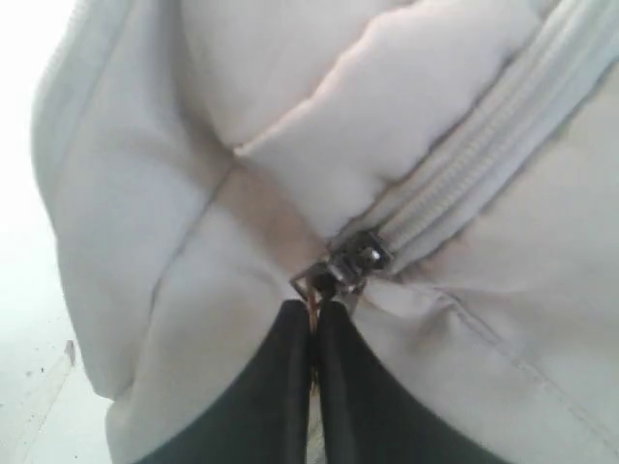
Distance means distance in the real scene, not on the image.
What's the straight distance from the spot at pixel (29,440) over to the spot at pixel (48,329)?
0.060 meters

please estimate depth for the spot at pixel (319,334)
0.098 meters

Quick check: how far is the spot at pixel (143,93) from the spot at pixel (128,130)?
0.009 meters

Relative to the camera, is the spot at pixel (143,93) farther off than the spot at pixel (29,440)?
no

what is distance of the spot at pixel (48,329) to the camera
0.283 meters

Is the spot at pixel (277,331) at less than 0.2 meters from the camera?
yes

